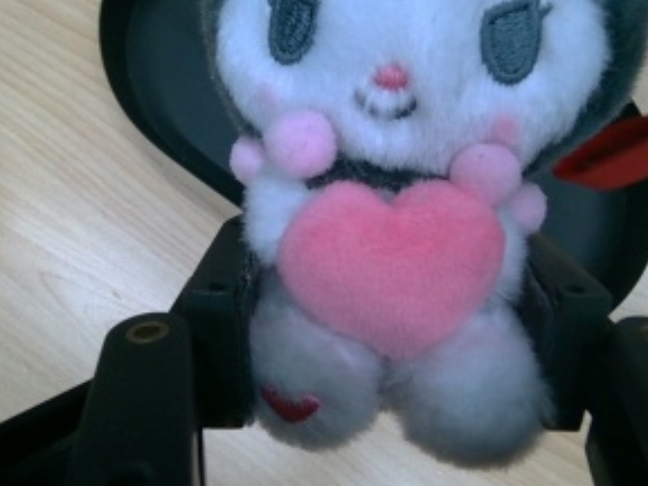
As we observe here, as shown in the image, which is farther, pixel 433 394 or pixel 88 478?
pixel 433 394

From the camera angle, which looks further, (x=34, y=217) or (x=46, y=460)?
(x=34, y=217)

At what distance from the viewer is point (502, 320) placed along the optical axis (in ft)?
0.250

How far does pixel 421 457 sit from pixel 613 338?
0.211m

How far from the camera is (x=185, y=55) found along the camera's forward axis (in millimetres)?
266

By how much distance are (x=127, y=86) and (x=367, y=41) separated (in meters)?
0.230

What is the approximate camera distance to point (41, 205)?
0.882 feet

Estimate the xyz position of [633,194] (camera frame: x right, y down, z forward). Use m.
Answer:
(0.159, -0.025, 0.246)

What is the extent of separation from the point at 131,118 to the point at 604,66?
0.225 metres

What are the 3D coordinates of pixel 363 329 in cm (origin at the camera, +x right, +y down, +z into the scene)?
(0.6, 1.2, 7.0)

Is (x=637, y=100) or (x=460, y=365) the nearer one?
(x=460, y=365)

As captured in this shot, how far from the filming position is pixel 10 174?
0.270 m

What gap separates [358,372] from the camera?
0.071 m

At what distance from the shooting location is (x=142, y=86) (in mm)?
266

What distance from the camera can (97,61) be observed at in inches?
10.62

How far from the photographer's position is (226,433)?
261 mm

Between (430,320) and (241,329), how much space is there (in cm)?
2.9

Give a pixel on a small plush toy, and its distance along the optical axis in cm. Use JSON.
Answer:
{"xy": [388, 241], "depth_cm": 6.7}
